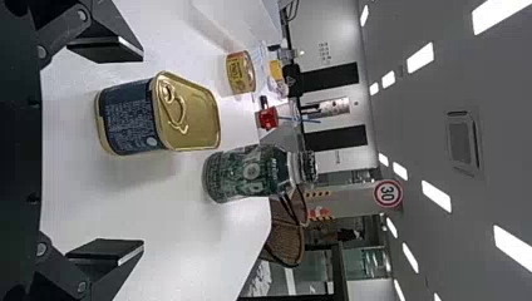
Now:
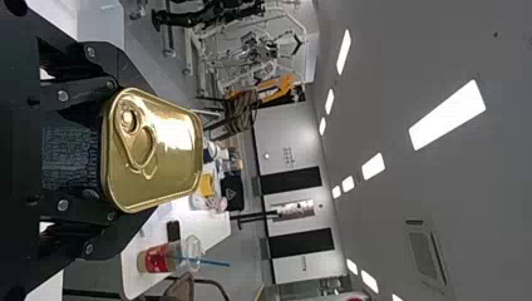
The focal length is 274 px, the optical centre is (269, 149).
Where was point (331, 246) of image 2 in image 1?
[364, 142]
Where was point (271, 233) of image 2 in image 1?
[307, 130]
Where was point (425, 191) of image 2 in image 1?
[476, 80]
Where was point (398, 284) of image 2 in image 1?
[429, 171]
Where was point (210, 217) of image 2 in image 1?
[278, 99]
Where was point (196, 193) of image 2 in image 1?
[271, 76]
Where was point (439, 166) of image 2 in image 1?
[499, 52]
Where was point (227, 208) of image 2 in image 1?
[288, 94]
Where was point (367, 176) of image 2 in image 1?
[411, 69]
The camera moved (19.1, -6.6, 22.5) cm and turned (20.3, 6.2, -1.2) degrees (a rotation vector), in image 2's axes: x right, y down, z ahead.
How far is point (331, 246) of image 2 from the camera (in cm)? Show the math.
Same point in image 1: (364, 142)
Lens distortion: small
Without the rotation = (364, 142) rotated by (-20.3, -6.2, 1.2) degrees = (335, 243)
Shift in x = 335 − 331 = 4 px, too small to triangulate
Estimated depth ≈ 784.6 cm
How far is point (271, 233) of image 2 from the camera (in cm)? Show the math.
Same point in image 1: (307, 130)
Lens distortion: small
Without the rotation = (307, 130) rotated by (-20.3, -6.2, 1.2) degrees = (277, 230)
Shift in x = 277 − 271 = 6 px, too small to triangulate
Estimated depth ≈ 786.9 cm
